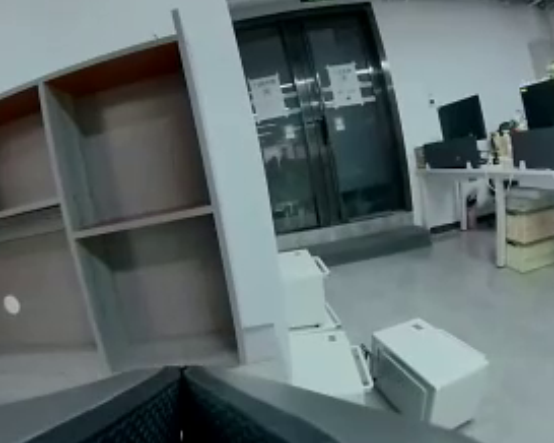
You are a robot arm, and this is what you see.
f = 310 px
point (x=246, y=267) depth (from camera) (centimetres):
61.2
shallower of point (x=167, y=74) and point (x=61, y=427):
point (x=61, y=427)
point (x=246, y=267) distance from point (x=392, y=220) (centimetres):
331.6
deeper of point (x=404, y=206) and point (x=25, y=279):
point (x=404, y=206)
point (x=392, y=220) depth (from camera) (centimetres):
362.0
depth reading for point (x=366, y=240) (centimetres):
338.1
